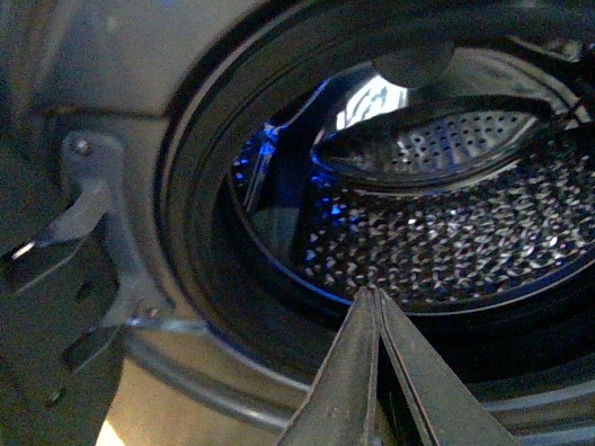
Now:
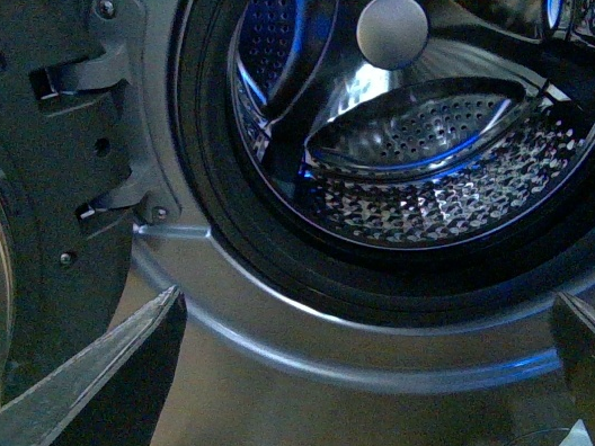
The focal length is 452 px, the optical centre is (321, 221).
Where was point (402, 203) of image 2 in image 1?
[411, 221]
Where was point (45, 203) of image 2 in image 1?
[26, 367]
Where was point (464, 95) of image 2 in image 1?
[486, 111]
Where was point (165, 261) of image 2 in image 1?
[159, 350]
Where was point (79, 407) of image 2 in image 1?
on the gripper
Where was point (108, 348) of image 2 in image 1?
on the gripper
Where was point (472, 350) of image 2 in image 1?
hidden
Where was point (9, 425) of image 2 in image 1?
on the gripper
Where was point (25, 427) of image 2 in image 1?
on the gripper
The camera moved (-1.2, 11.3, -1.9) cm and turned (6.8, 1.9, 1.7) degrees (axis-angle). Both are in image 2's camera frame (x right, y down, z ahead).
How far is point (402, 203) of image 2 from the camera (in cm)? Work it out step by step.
In image 1: (411, 221)
Lens distortion: small
Corrected for the turn = (411, 221) rotated by (-6.8, -1.9, -1.7) degrees = (397, 272)
Parallax in y = 272 - 203 = 69 px
Pixels from centre = 272 - 221 = 51 px
Depth = (focal length × move down - pixels from centre × move ahead) / parallax = (452 × 11.3 - 51 × (-1.9)) / 69 = (5107.6 - (-96.9)) / 69 = 5204.5 / 69 = 75.4 cm
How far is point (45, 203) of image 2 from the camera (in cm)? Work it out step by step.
In image 1: (26, 367)
Lens distortion: small
Corrected for the turn = (26, 367) rotated by (-6.8, -1.9, -1.7) degrees = (-6, 443)
Parallax in y = 443 - 203 = 240 px
Pixels from centre = 443 - 221 = 222 px
Depth = (focal length × move down - pixels from centre × move ahead) / parallax = (452 × 11.3 - 222 × (-1.9)) / 240 = (5107.6 - (-421.8)) / 240 = 5529.4 / 240 = 23.0 cm
